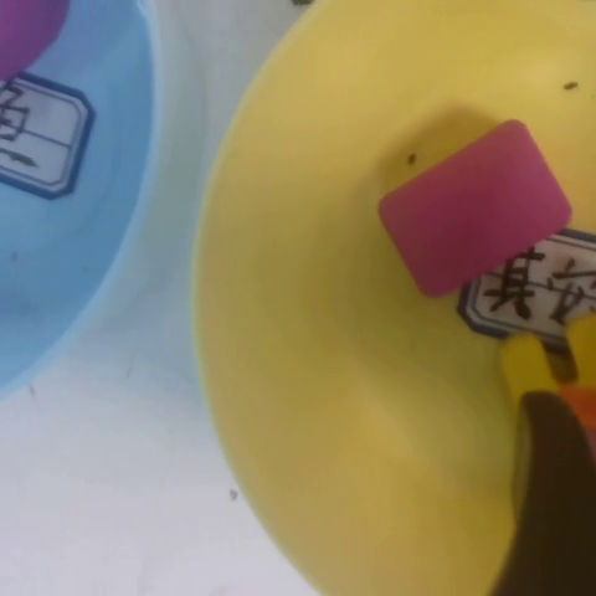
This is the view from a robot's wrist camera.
(1) What's the biggest dimension of the pink rounded square located at x=474, y=206, in meters? Number only.
Solution: 0.033
(2) Let's figure out how wide the pink rounded square located at x=474, y=206 is. [meters] Number only.
Solution: 0.023
(3) How far does the yellow bowl located at x=312, y=374 lie from the point of view of this shot, in meters? Number only.
Solution: 0.148
